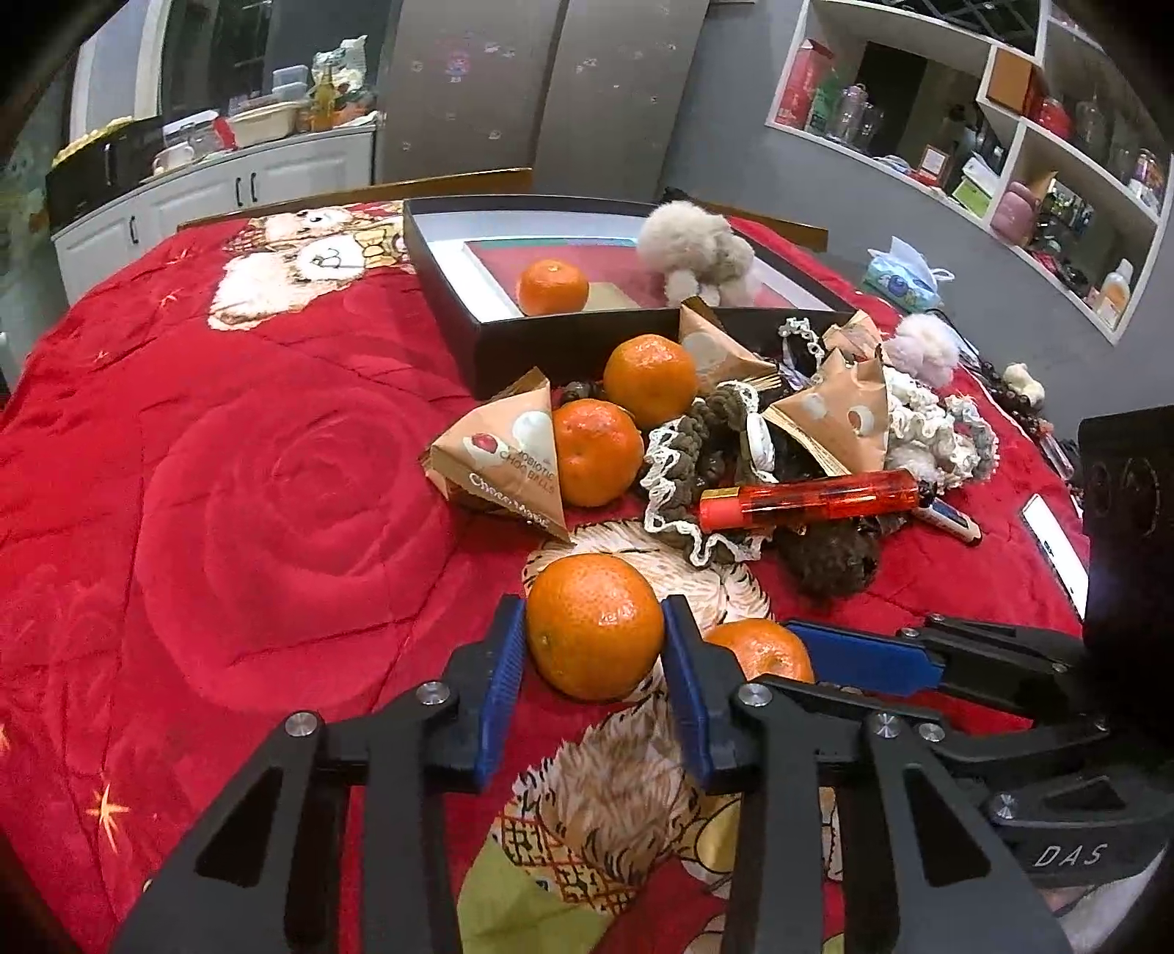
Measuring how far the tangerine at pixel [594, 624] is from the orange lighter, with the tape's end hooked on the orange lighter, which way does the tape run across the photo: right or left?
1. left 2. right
1
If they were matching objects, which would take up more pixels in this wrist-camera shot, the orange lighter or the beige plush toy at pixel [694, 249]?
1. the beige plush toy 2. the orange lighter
2
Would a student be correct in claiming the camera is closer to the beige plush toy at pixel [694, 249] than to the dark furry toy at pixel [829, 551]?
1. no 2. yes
1
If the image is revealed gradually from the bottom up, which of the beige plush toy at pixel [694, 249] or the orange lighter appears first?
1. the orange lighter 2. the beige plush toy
1
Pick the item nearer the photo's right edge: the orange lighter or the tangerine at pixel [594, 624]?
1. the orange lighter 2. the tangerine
1
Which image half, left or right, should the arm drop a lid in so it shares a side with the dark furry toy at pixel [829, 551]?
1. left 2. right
2
